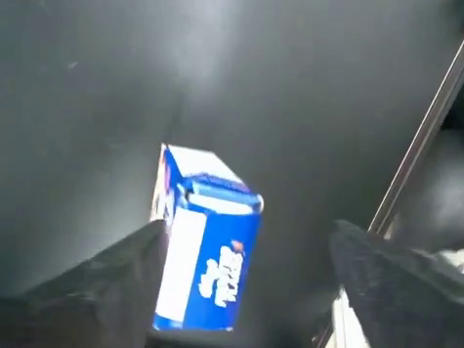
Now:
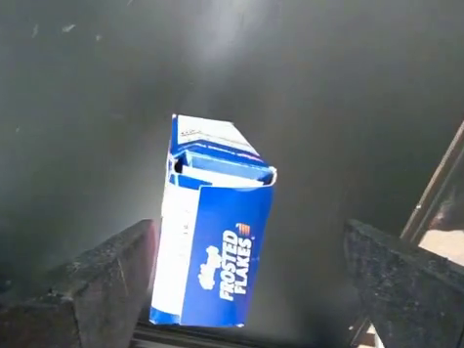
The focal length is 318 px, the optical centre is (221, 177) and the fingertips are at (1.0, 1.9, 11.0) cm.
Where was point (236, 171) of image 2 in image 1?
[231, 198]
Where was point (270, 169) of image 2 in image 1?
[258, 198]
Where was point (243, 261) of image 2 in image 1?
[235, 273]
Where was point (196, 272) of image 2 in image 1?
[198, 282]
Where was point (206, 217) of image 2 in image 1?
[209, 236]
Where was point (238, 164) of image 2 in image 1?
[233, 193]
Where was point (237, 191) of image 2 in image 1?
[235, 214]
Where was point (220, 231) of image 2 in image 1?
[218, 246]
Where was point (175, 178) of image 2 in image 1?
[184, 203]
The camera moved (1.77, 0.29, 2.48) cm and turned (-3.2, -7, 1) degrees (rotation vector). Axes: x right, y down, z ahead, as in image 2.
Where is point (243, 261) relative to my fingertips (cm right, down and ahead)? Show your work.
In image 1: (235, 273)
Lens distortion: small
Corrected for the turn = (235, 273) rotated by (3.2, 7, -1) degrees = (275, 254)
Disparity in x = 275 - 243 = 32 px
Pixels from centre = 275 - 221 = 54 px
Depth = (focal length * move right - pixels from centre * move ahead) / disparity = (318 * 1.77 - 54 * 2.48) / 32 = (562.86 - 133.92) / 32 = 428.94 / 32 = 13.4 cm
Right of the camera = (x - centre x) * depth / focal length = (243 - 221) * 13.4 / 318 = 0.9 cm
Down from the camera = (y - centre y) * depth / focal length = (261 - 177) * 13.4 / 318 = 3.5 cm
Offset = (right, down, depth) - fingertips = (0.9, 3.5, 13.4) - (1.0, 1.9, 11.0) = (-0.1, 1.6, 2.4) cm
Between the fingers? no
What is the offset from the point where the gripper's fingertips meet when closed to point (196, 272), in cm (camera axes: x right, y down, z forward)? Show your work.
In image 1: (198, 282)
Lens distortion: small
Corrected for the turn = (198, 282) rotated by (3.2, 7, -1) degrees = (239, 263)
Disparity in x = 239 - 196 = 43 px
Pixels from centre = 239 - 221 = 18 px
Depth = (focal length * move right - pixels from centre * move ahead) / disparity = (318 * 1.77 - 18 * 2.48) / 43 = (562.86 - 44.64) / 43 = 518.22 / 43 = 12.1 cm
Right of the camera = (x - centre x) * depth / focal length = (196 - 221) * 12.1 / 318 = -1.0 cm
Down from the camera = (y - centre y) * depth / focal length = (272 - 177) * 12.1 / 318 = 3.6 cm
Offset = (right, down, depth) - fingertips = (-1.0, 3.6, 12.1) - (1.0, 1.9, 11.0) = (-2.0, 1.7, 1.1) cm
Between the fingers? no
